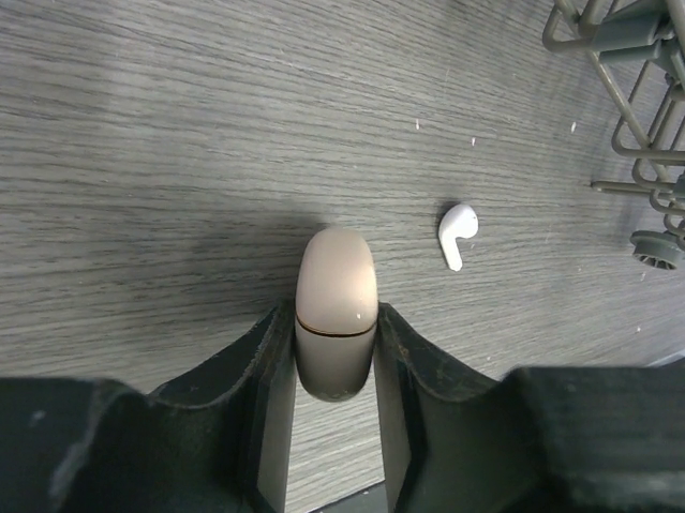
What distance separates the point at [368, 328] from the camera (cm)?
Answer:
12.0
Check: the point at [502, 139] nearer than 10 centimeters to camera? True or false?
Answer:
False.
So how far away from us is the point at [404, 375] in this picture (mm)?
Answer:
86
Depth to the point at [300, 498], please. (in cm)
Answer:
18.4
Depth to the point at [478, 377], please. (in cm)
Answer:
8.1
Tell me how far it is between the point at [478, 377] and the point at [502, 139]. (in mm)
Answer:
145
